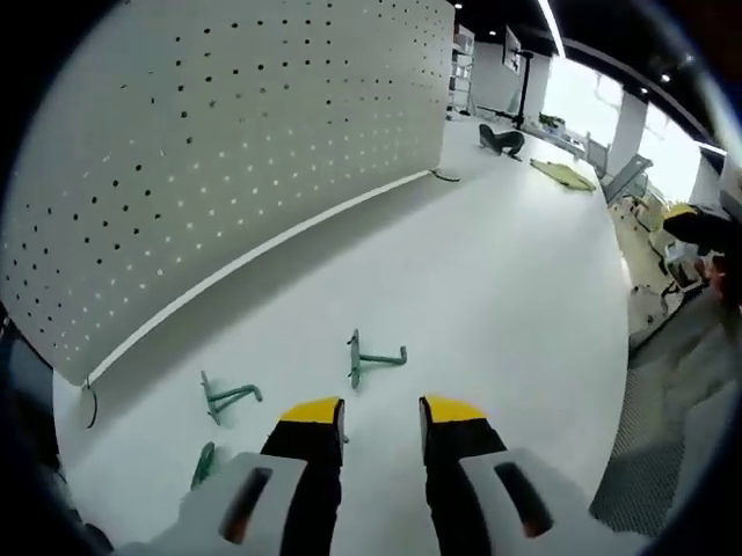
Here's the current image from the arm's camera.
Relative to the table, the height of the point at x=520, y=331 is 0.000 metres.
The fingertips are 0.046 metres off the table.
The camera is 0.172 metres above the table.
